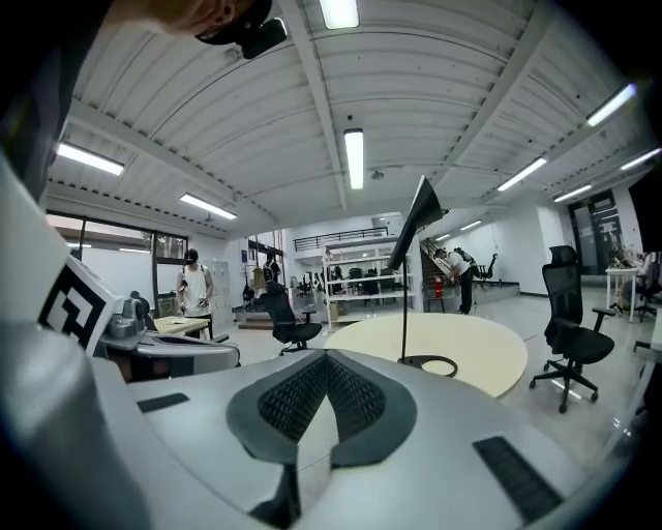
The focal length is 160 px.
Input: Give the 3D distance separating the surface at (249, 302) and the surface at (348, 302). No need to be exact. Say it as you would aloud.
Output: three hundred thirty-two centimetres
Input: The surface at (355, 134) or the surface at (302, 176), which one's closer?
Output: the surface at (355, 134)
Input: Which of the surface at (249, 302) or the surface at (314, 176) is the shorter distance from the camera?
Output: the surface at (314, 176)
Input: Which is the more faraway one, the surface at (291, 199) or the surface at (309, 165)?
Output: the surface at (291, 199)
